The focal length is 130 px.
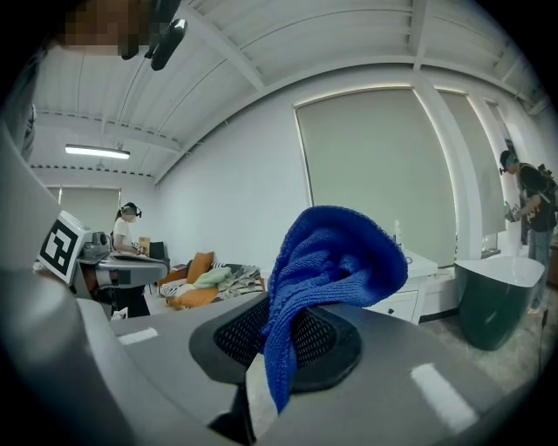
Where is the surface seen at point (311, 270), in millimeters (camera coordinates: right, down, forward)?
(26, 36, 100)

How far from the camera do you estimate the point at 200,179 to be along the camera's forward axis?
1869mm

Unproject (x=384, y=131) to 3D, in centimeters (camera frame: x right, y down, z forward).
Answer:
(103.6, -93.3, 93.6)

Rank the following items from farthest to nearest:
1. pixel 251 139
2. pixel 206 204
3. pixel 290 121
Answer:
pixel 206 204
pixel 251 139
pixel 290 121

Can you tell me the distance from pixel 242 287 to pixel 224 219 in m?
0.928

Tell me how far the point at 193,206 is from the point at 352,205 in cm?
228.5

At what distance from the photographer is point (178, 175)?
7.291 ft

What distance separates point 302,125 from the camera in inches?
50.96

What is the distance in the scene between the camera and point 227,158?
1.598m

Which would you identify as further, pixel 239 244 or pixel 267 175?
pixel 239 244

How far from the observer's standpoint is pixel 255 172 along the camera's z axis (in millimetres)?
1422

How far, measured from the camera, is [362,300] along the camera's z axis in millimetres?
75

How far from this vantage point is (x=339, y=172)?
3.860 ft

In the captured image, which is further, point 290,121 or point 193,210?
point 193,210

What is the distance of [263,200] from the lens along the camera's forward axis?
138.2cm

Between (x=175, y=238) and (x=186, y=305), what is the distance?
191.1 cm

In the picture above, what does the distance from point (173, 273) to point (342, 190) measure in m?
2.616

